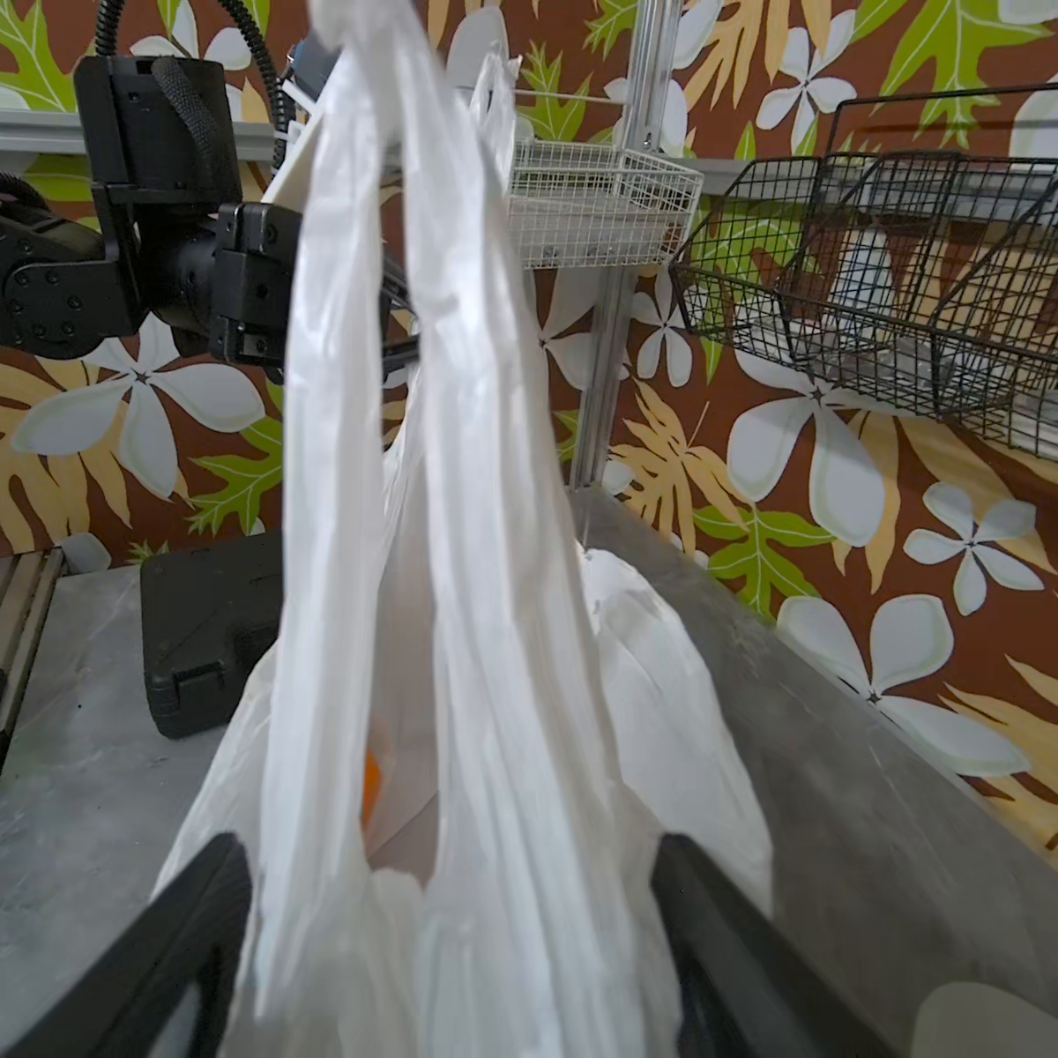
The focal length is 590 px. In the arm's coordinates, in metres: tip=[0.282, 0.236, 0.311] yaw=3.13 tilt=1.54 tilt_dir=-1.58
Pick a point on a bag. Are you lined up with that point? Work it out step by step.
Bag: pixel (506, 853)
Where the gripper would land if lowered vertically: (450, 866)
Offset right in the image ≈ 0.006 m
Offset up in the image ≈ -0.011 m (measured in the arm's xy plane; from this camera angle, the point appears above the landing spot)
Image right, in the arm's axes = (cos(yaw), sin(yaw)) = (cos(3.13), sin(3.13)) = (-1.000, 0.012)
Image up, in the arm's axes = (-sin(yaw), cos(yaw)) = (-0.012, -1.000)
Move = offset right · image right + offset up · image up = 0.006 · (-1.000, 0.012) + (-0.011) · (-0.012, -1.000) = (-0.006, 0.011) m
Goal = tip + move = (0.282, 0.236) + (-0.006, 0.011) = (0.276, 0.247) m
Distance to move = √((-0.006)² + 0.011²) = 0.013 m
Lined up (within 0.02 m)? 0.013 < 0.02, so yes
